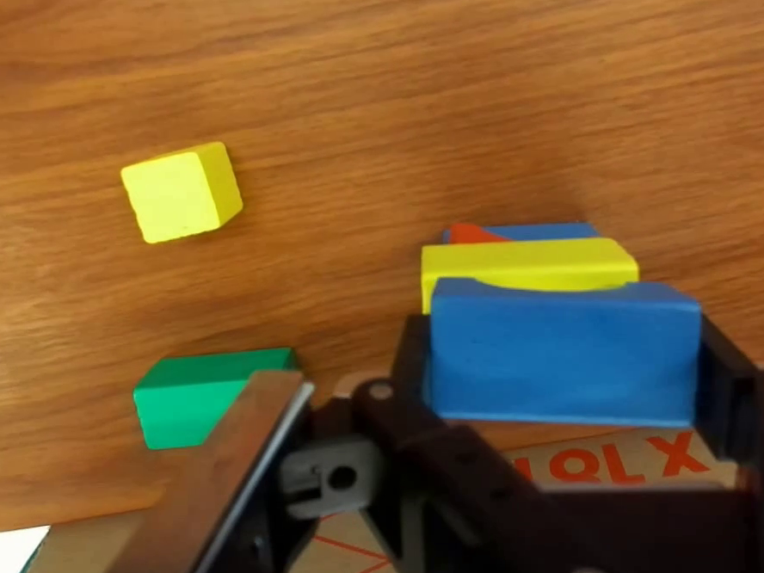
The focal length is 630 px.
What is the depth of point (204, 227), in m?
0.23
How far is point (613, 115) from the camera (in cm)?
25.2
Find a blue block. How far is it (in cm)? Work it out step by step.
Location: (549, 357)
Edges: (431, 346), (697, 355)
Span in the image = √((697 - 431)² + (355 - 346)²) = 266 px
Physical span ≈ 6.3 cm
Distance from the camera = focal length × physical span / span in the image = 630 × 6.3 / 266 = 14.9 cm
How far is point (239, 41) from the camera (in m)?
0.24
